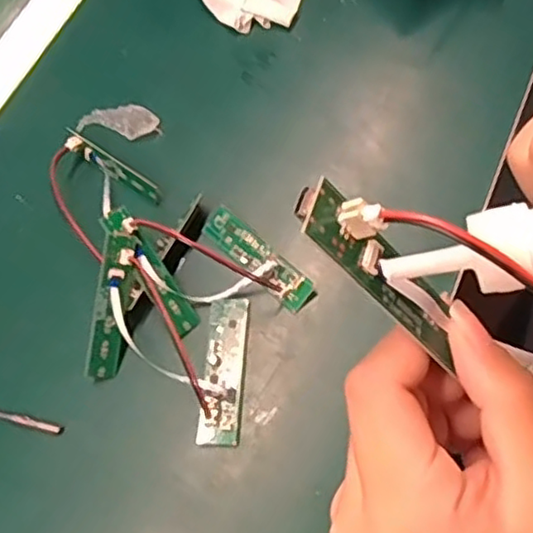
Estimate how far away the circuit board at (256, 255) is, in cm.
41.0
